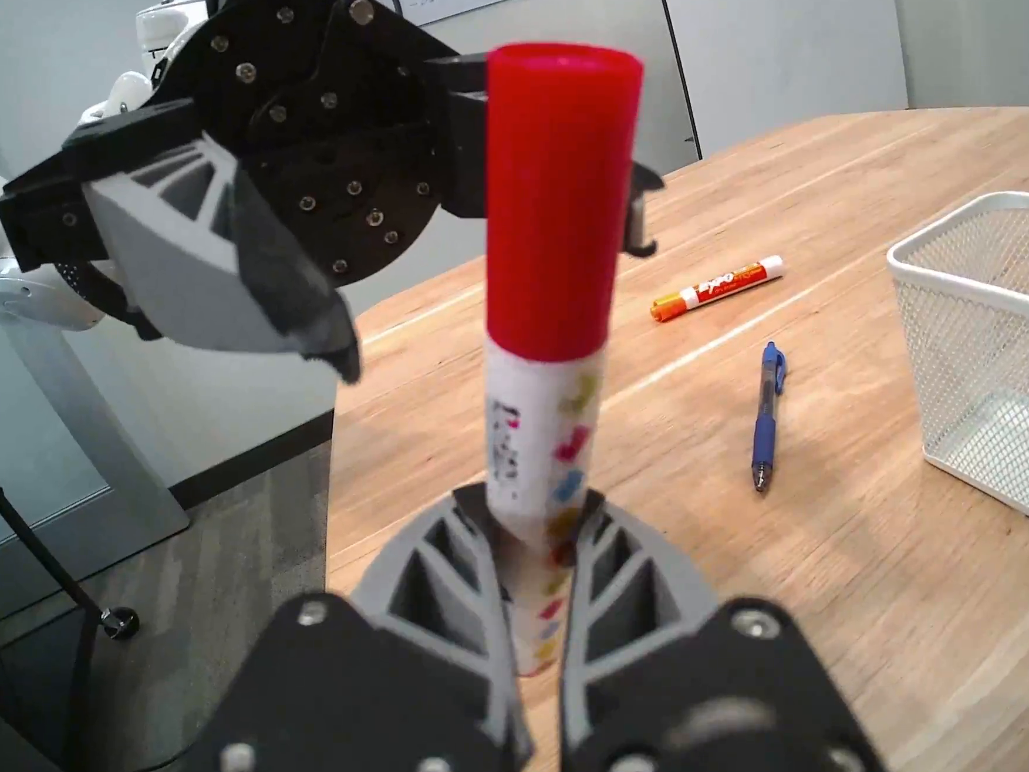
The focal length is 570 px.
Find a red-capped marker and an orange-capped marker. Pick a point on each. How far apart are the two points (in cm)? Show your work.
Red-capped marker: at (559, 231), depth: about 6.9 cm
Orange-capped marker: at (717, 286), depth: about 47.3 cm
Difference in the image plane: about 15.5 cm
Depth difference = 47.3 - 6.9 = 40.4 cm
Distance = sqrt(difference in the image plane^2 + depth difference^2) = sqrt(15.5^2 + 40.4^2) = 43.3 cm
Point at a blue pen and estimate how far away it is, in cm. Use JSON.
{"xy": [766, 419], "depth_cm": 31.6}
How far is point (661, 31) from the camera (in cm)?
213.2
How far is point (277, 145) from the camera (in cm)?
14.1
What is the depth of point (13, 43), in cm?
135.2
